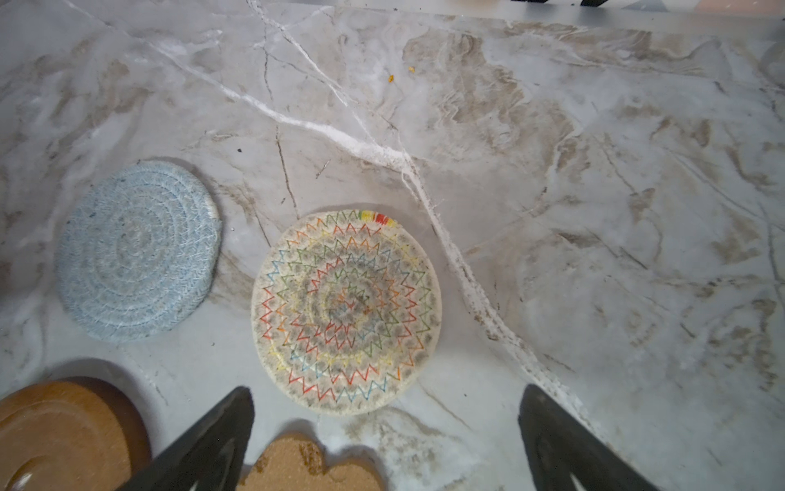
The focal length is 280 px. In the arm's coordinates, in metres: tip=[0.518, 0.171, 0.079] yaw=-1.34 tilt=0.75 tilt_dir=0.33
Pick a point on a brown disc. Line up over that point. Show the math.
Brown disc: at (72, 426)
Going straight down, the gripper lands at: (392, 375)
Gap right in the picture ≈ -0.170 m
Gap up in the picture ≈ -0.025 m
Picture right, in the arm's axes = (cos(yaw), sin(yaw)) = (cos(-1.34), sin(-1.34)) = (0.229, -0.973)
Picture up, in the arm's axes = (-sin(yaw), cos(yaw)) = (0.973, 0.229)
Move = gap right × picture right + gap up × picture up = -0.170 × (0.229, -0.973) + (-0.025) × (0.973, 0.229) = (-0.063, 0.160) m
New position = tip + move = (0.518, 0.171) + (-0.063, 0.160) = (0.455, 0.331) m
Length of the move = √((-0.063)² + 0.160²) = 0.172 m
Lined up to begin with (within 0.02 m)? 0.172 ≥ 0.02, so no
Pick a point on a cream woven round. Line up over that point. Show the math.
Cream woven round: at (347, 297)
Going straight down, the gripper lands at: (392, 375)
Gap right in the picture ≈ -0.025 m
Gap up in the picture ≈ 0.038 m
Picture right, in the arm's axes = (cos(yaw), sin(yaw)) = (cos(-1.34), sin(-1.34)) = (0.229, -0.973)
Picture up, in the arm's axes = (-sin(yaw), cos(yaw)) = (0.973, 0.229)
Move = gap right × picture right + gap up × picture up = -0.025 × (0.229, -0.973) + 0.038 × (0.973, 0.229) = (0.031, 0.033) m
New position = tip + move = (0.518, 0.171) + (0.031, 0.033) = (0.549, 0.204) m
Length of the move = √(0.031² + 0.033²) = 0.045 m
Lined up to begin with (within 0.02 m)? 0.045 ≥ 0.02, so no
